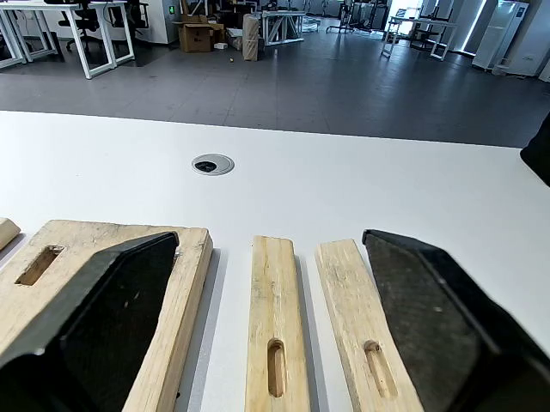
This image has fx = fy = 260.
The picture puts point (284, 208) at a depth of 30 cm.
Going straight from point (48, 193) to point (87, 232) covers 13 cm.
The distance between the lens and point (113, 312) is 6 cm.
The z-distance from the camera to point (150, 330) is 8 cm.
